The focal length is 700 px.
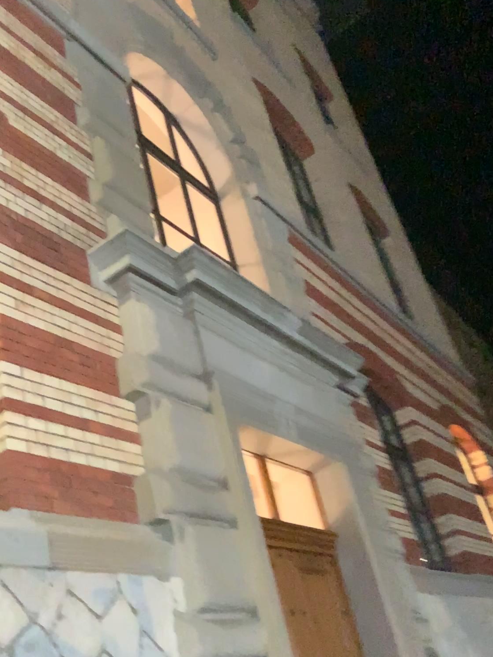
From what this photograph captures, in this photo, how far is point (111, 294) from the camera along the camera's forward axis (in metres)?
4.55

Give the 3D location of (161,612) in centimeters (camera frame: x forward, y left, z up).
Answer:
(340, 41, -138)

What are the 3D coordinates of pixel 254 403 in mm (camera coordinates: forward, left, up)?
(4888, -53, -525)

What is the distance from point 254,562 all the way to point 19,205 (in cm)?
260

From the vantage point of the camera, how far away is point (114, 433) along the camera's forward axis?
13.0 feet

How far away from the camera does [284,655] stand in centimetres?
383

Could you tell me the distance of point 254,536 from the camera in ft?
13.9

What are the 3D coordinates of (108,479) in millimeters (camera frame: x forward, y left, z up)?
(3735, 735, -806)

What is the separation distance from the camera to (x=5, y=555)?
2.84 metres

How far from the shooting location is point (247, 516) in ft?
14.2

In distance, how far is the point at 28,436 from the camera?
3.46 meters

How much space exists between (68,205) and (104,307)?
806 millimetres

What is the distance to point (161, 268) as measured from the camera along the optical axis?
4.84 meters

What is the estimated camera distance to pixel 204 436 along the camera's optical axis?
4.38 metres
